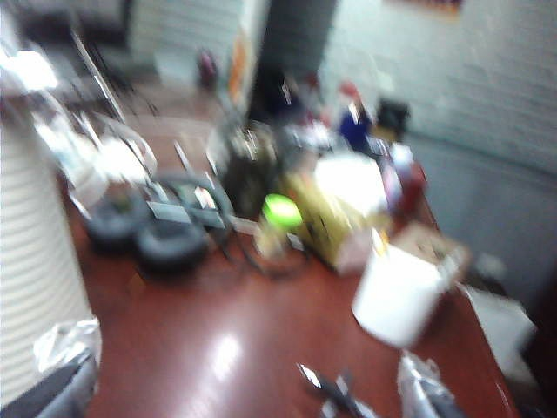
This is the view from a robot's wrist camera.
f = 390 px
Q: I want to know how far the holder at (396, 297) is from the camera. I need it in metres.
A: 0.47 m
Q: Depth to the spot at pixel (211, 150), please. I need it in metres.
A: 0.95 m
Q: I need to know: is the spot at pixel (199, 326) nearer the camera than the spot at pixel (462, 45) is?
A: yes
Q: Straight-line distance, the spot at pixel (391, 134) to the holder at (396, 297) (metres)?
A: 1.20 m
